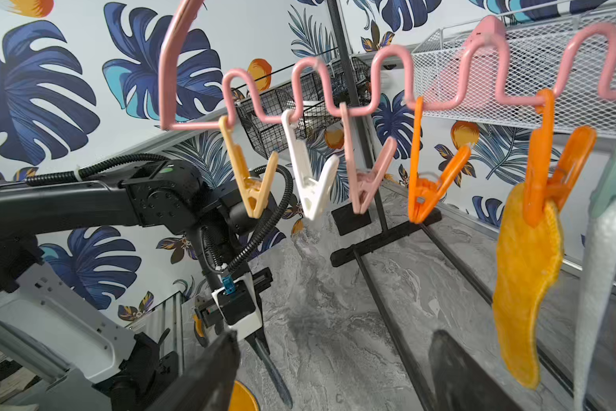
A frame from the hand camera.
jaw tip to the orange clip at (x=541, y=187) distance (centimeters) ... 14.7
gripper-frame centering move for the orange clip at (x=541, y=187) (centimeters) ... right by 12.1, then up by 2.3
